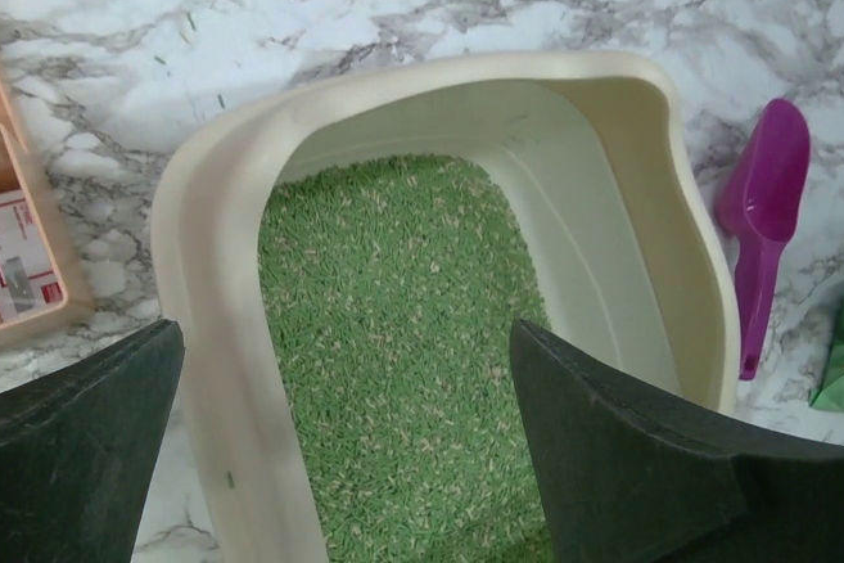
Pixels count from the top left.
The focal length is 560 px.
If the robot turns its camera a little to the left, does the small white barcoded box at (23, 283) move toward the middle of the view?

Yes.

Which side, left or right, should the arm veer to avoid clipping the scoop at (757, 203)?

Left.

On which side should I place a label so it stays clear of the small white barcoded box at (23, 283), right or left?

Right.

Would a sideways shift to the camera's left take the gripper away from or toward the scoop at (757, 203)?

Away from.

